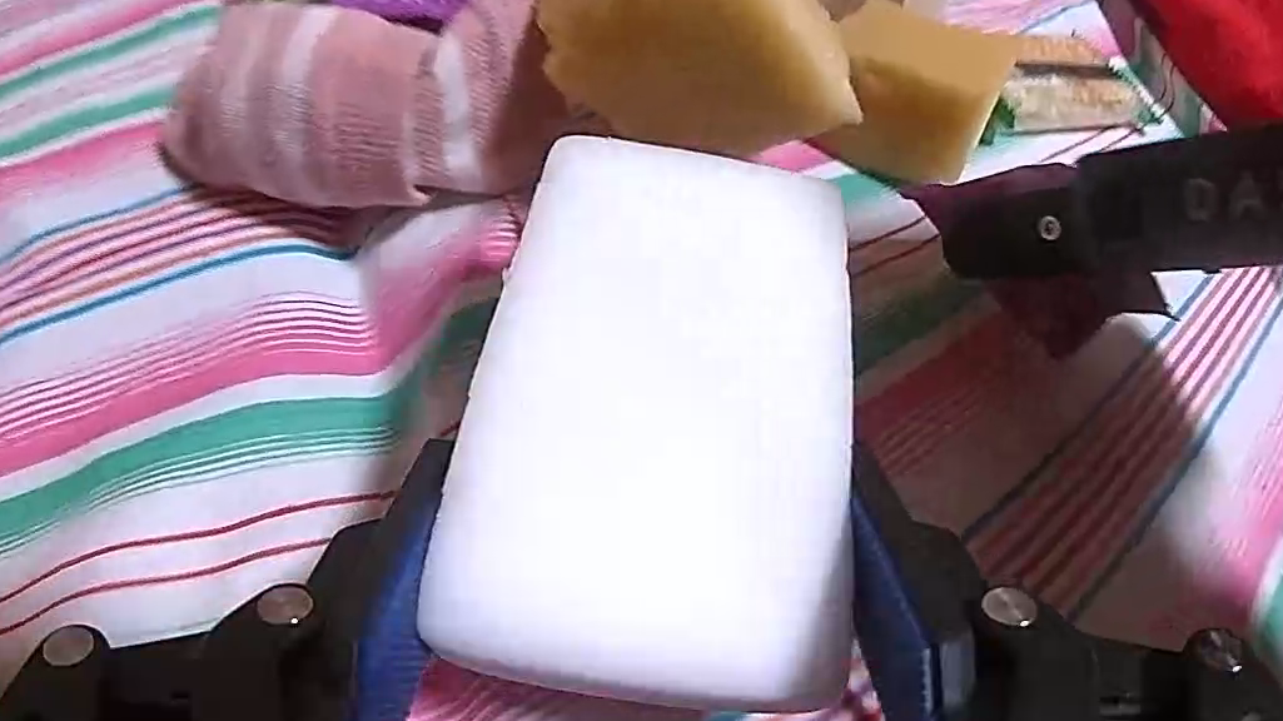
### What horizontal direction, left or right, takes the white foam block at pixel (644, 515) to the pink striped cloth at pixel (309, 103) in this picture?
left

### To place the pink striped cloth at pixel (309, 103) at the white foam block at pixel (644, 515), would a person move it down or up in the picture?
down

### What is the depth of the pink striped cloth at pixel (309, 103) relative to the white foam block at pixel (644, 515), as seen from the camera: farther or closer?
farther

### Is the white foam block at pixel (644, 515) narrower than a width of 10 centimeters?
yes

